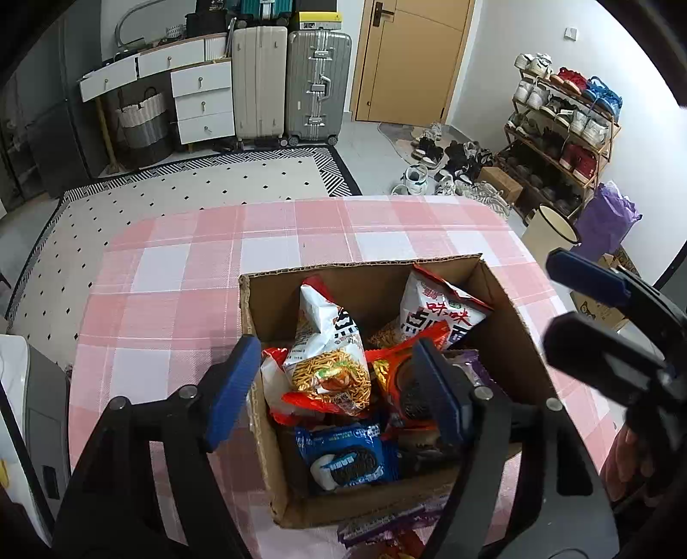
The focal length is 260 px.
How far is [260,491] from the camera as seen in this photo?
159 millimetres

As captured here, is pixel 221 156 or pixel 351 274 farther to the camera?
pixel 221 156

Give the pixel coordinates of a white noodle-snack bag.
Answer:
(330, 344)

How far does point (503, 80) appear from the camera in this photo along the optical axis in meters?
1.547

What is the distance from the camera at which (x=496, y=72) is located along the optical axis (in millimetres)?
1580

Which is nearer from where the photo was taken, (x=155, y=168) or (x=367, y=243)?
(x=367, y=243)

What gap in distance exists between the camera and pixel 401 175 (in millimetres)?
1575

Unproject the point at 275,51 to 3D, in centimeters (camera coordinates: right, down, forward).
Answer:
(-37.3, -129.1, 111.0)

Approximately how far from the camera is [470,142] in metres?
1.998

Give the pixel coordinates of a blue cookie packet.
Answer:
[344, 460]

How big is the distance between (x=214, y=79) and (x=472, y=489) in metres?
1.778

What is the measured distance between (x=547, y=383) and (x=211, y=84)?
180.1 centimetres

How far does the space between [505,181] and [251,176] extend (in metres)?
1.549

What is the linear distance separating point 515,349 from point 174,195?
4.872 ft

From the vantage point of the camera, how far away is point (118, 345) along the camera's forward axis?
8.37 inches

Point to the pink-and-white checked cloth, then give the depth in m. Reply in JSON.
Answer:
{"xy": [180, 257], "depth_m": 0.304}

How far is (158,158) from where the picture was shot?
1.391 m

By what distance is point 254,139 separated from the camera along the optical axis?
152.9 centimetres

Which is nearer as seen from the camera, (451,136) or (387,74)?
(387,74)

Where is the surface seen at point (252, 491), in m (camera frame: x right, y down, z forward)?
(-0.071, 0.175, 0.158)
